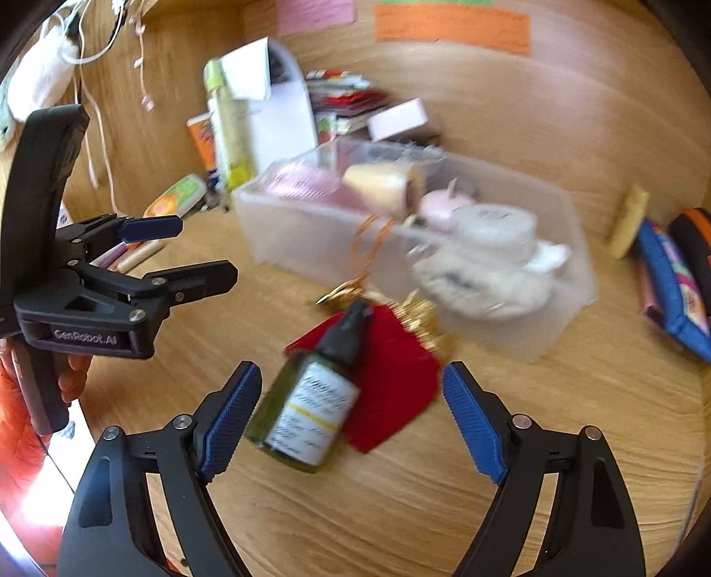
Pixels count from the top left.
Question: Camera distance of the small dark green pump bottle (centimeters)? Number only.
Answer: 10.9

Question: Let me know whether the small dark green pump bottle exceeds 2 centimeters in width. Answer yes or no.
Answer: Yes.

